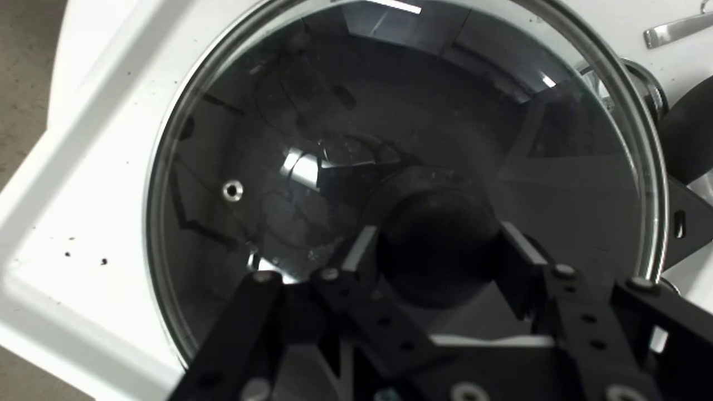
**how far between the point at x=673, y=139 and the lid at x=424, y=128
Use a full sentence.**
The segment joining the point at x=673, y=139 and the lid at x=424, y=128 has a length of 22.1 cm.

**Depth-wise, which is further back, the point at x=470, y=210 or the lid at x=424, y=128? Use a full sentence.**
Given the point at x=470, y=210 and the lid at x=424, y=128, the farther one from the lens is the lid at x=424, y=128.

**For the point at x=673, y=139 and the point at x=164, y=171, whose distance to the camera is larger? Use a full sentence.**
Given the point at x=673, y=139 and the point at x=164, y=171, the farther one from the lens is the point at x=673, y=139.

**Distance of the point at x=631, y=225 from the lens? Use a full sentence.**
The camera sees the point at x=631, y=225 at a depth of 21.1 cm.

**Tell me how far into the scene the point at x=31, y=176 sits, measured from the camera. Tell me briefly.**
The scene depth at the point at x=31, y=176 is 26.7 cm.

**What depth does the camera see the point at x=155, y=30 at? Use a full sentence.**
The distance between the camera and the point at x=155, y=30 comes out to 27.9 cm.

